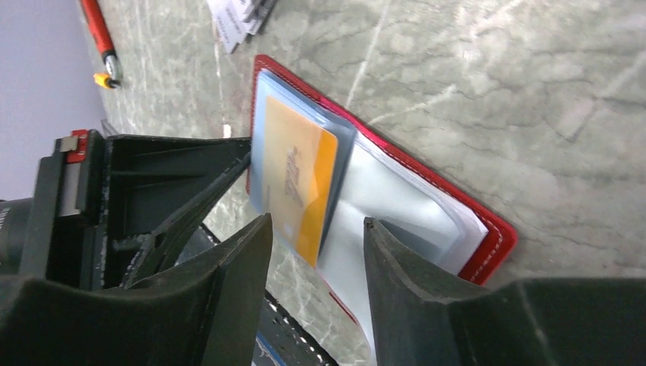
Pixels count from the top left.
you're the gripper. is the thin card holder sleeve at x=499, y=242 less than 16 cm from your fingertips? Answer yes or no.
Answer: yes
